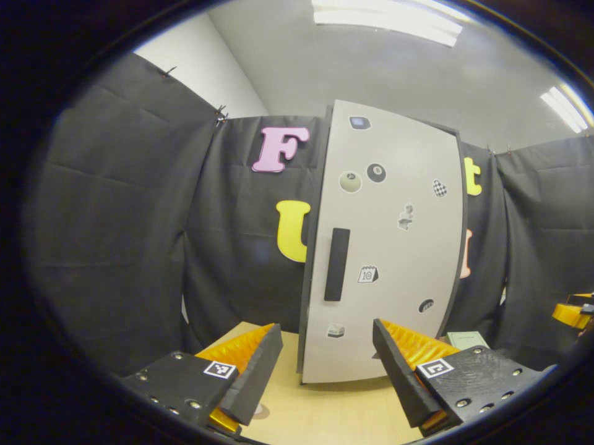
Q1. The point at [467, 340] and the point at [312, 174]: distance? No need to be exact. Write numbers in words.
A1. One hundred twenty-five centimetres.

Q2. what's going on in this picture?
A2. a gripper with two dark and orange fingers is facing a pale upright panel covered in stickers, with colourful letters on black curtains behind it.

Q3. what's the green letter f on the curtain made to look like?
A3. the f is actually pink, not green.

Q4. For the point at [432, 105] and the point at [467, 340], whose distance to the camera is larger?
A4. The point at [432, 105].

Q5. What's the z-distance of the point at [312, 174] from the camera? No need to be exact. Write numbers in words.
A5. One hundred one centimetres.

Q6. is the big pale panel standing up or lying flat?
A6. it's standing upright on the table.

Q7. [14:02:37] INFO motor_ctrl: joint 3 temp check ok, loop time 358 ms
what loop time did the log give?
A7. the log gave a loop time of 358 ms.

